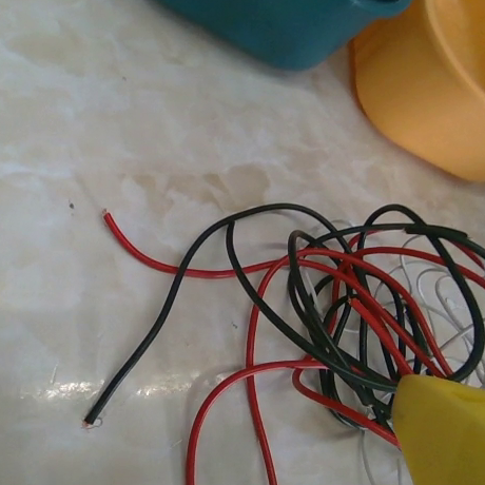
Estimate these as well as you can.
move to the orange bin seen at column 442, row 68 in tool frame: Right by 13.5 cm / up by 6.0 cm / forward by 16.8 cm
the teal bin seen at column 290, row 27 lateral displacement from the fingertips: Right by 5.3 cm
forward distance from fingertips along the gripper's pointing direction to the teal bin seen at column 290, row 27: 16.9 cm
